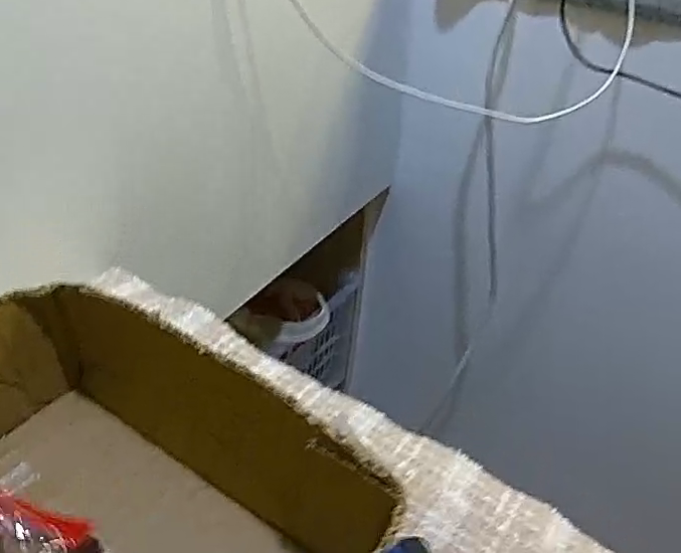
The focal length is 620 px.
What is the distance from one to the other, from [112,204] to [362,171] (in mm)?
312

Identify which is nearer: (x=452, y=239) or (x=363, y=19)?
(x=363, y=19)

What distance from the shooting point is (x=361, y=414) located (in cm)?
25.1

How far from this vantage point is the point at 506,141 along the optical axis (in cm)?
58.2

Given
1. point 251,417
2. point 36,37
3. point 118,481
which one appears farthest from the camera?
point 36,37

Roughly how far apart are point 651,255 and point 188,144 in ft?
1.41

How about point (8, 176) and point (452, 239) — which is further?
point (452, 239)

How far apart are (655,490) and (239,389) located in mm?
646

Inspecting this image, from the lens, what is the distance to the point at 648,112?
487 millimetres

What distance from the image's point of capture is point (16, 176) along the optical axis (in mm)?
268

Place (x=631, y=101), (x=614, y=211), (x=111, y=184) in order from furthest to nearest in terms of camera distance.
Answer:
(x=614, y=211) → (x=631, y=101) → (x=111, y=184)

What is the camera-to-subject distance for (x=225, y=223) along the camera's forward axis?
440 millimetres

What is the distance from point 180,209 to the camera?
1.280ft

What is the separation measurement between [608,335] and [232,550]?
0.53 metres

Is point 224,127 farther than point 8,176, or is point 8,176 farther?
point 224,127

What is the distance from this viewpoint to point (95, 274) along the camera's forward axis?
0.34 metres

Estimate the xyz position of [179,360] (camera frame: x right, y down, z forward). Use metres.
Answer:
(-0.052, 0.027, 0.197)

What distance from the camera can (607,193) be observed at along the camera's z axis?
0.55 meters

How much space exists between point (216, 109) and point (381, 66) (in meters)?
0.23

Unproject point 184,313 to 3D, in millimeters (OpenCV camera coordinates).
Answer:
(-74, 17, 291)

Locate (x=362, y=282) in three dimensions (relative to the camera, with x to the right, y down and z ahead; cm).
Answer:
(2.7, 0.6, 76.5)

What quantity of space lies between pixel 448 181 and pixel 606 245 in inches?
6.87

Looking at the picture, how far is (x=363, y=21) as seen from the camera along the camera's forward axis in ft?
1.66
